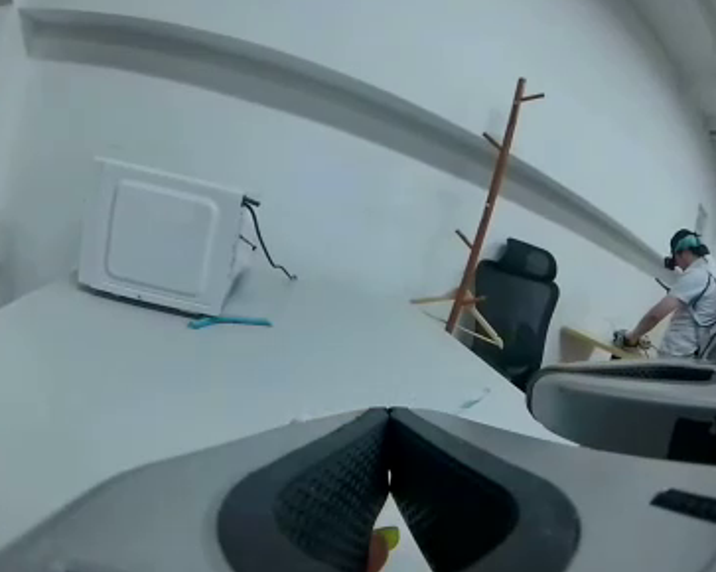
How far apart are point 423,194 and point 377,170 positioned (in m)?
0.22

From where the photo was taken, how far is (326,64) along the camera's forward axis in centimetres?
84.7

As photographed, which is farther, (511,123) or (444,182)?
(444,182)

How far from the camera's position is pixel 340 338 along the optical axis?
0.66 metres

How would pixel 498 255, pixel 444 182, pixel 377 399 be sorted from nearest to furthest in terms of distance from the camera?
pixel 377 399 < pixel 444 182 < pixel 498 255

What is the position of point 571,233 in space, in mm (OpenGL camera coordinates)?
(1242, 294, -1470)

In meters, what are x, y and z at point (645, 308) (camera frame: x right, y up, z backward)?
(2.549, -0.251, -1.973)

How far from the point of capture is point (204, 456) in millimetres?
72

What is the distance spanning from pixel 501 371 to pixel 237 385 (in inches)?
52.30

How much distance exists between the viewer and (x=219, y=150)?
964 millimetres

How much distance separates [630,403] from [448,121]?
1.18 meters

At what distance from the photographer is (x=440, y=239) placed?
127.4 cm

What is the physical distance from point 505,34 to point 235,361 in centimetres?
157.1

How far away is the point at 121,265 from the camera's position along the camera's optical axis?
1.542 feet

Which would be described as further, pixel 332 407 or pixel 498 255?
pixel 498 255

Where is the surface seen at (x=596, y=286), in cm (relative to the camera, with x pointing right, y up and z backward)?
(162.0, -3.0, -166.9)

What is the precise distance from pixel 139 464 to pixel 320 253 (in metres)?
0.97

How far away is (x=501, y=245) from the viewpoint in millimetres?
1363

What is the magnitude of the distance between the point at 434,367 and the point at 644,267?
246.1 centimetres

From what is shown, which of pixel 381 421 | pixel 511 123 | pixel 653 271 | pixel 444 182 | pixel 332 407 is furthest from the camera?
pixel 653 271

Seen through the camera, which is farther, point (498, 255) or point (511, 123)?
point (498, 255)

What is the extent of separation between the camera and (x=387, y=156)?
112.0 centimetres

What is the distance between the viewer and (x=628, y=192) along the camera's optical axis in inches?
54.91
